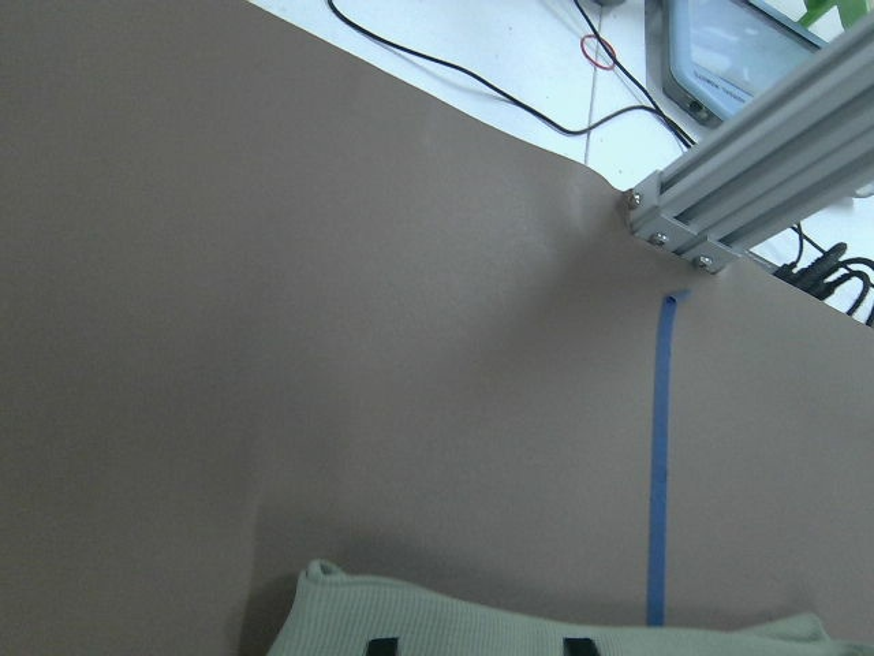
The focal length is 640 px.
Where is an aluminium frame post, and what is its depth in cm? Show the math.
Location: (751, 176)
Endpoints: (743, 110), (817, 211)
Size in pixels = √((817 − 743)² + (211 − 110)²) = 125 px
Real size ≈ 6.4 cm
Depth = focal length × real size ÷ size in pixels = 640 × 6.4 ÷ 125 = 32.8 cm
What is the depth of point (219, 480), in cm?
21.9
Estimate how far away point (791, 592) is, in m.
0.32
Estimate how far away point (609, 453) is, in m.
0.30
